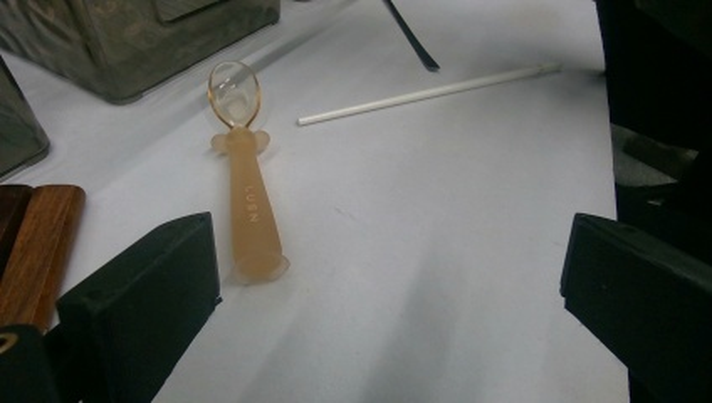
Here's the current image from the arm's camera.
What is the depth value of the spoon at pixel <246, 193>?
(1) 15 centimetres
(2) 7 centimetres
1

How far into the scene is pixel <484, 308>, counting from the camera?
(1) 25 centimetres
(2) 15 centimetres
2

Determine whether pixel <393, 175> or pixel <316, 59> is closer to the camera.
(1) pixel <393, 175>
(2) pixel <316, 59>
1

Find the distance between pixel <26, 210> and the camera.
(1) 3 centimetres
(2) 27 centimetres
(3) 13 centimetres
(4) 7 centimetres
3

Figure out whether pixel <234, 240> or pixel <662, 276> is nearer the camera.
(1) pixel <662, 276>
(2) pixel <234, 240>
1

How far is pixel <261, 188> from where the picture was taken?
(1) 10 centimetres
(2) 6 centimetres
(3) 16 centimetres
3

